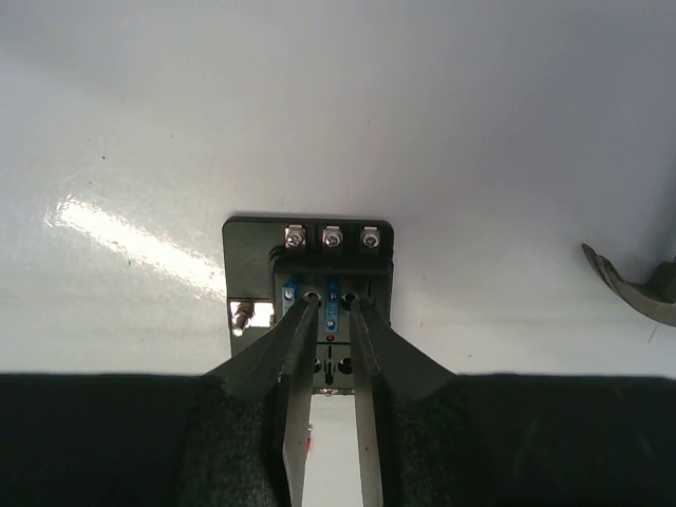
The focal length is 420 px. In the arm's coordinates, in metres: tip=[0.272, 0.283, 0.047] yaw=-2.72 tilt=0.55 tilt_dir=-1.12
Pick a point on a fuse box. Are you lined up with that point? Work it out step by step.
Fuse box: pixel (334, 264)
Spot straight below the gripper: (326, 293)
Gap right in the picture ~ 0.003 m
Gap up in the picture ~ 0.011 m
Picture right, in the arm's axes = (cos(yaw), sin(yaw)) = (cos(-2.72), sin(-2.72)) = (-0.912, -0.409)
Picture up, in the arm's axes = (-sin(yaw), cos(yaw)) = (0.409, -0.912)
Move = gap right * picture right + gap up * picture up = 0.003 * (-0.912, -0.409) + 0.011 * (0.409, -0.912) = (0.002, -0.011) m
Goal = tip + move = (0.272, 0.283) + (0.002, -0.011) = (0.274, 0.272) m
Distance to move = sqrt(0.002**2 + (-0.011)**2) = 0.011 m
Lined up (within 0.02 m)? 0.011 < 0.02, so yes
